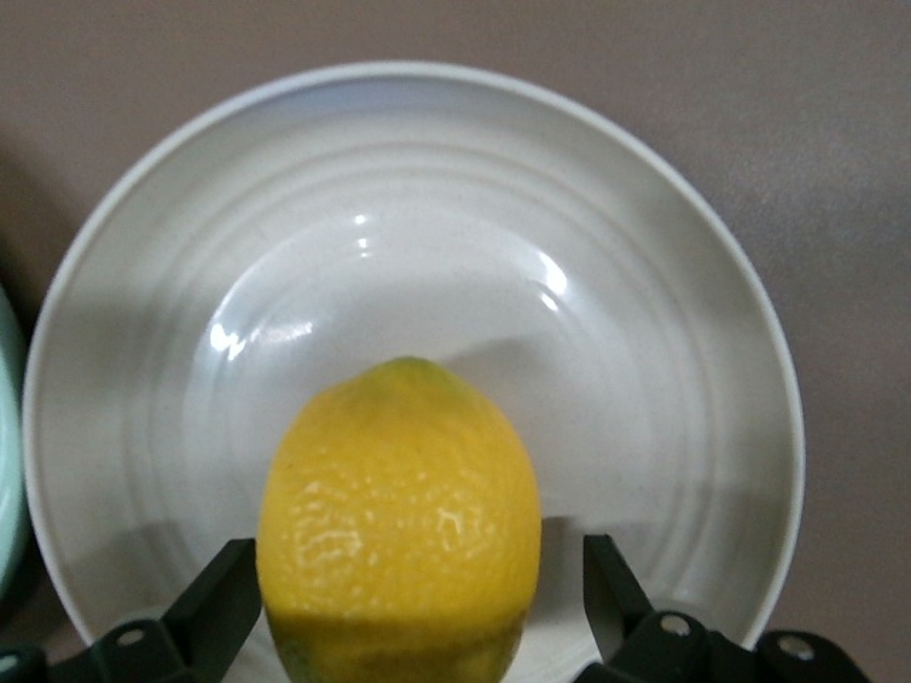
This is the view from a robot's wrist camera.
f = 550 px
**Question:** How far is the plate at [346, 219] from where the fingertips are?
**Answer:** 96 mm

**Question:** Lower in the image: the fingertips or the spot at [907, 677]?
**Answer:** the spot at [907, 677]

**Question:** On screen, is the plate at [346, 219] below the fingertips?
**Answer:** no

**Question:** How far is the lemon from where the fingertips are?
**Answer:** 71 mm

